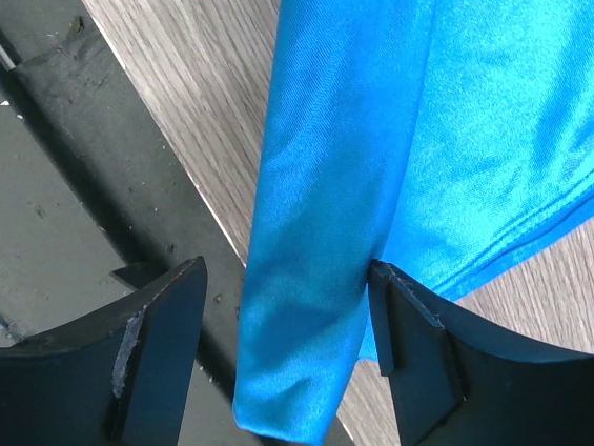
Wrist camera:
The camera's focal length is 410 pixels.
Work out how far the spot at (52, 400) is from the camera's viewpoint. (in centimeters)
5.8
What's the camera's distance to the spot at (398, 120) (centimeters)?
13.7
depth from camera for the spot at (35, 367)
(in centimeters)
5.4
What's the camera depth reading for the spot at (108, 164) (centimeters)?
17.5
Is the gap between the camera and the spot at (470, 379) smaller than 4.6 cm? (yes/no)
No.
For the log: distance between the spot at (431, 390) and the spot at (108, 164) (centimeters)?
15.3
